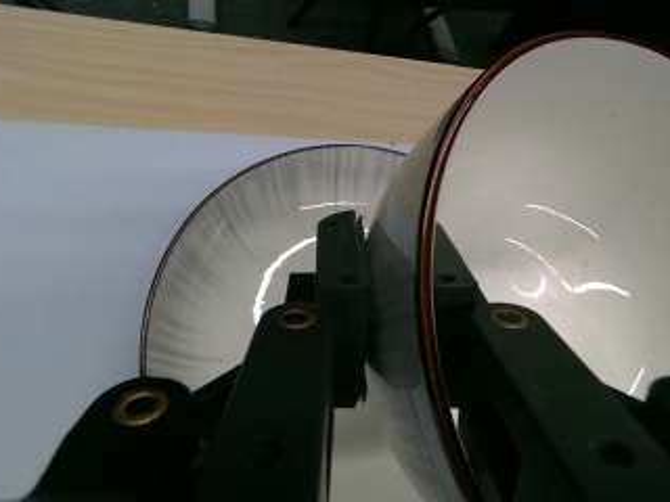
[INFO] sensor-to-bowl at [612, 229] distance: 16.4 cm
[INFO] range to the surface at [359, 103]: 30.2 cm
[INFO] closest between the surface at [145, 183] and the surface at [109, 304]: the surface at [109, 304]
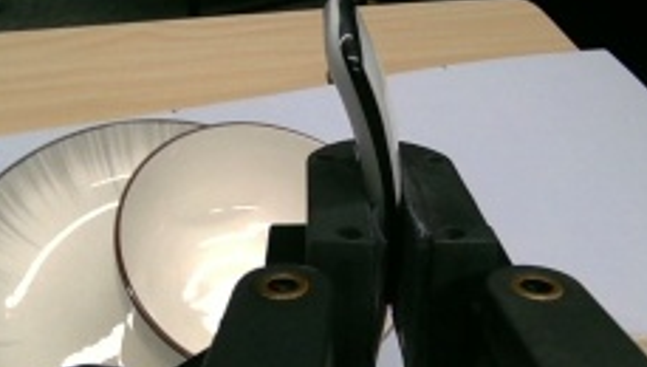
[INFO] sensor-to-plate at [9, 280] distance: 26.0 cm
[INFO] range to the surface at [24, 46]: 38.6 cm
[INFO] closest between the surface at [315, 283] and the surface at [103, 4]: the surface at [315, 283]
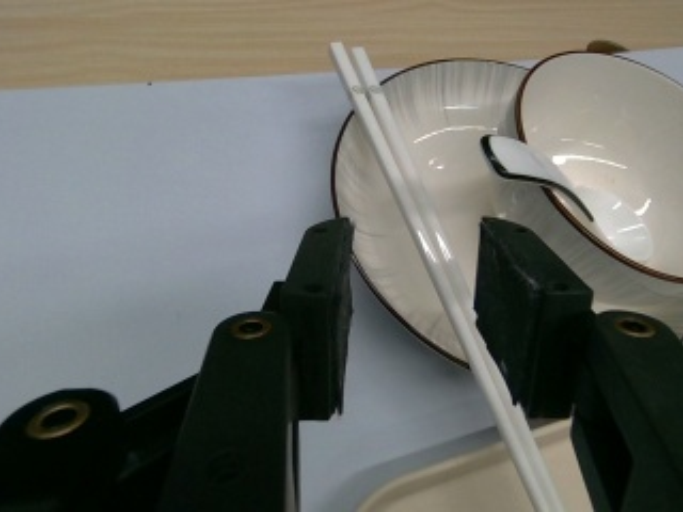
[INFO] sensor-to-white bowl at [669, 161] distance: 20.5 cm
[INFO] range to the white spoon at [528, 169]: 13.9 cm
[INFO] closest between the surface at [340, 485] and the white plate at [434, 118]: the surface at [340, 485]
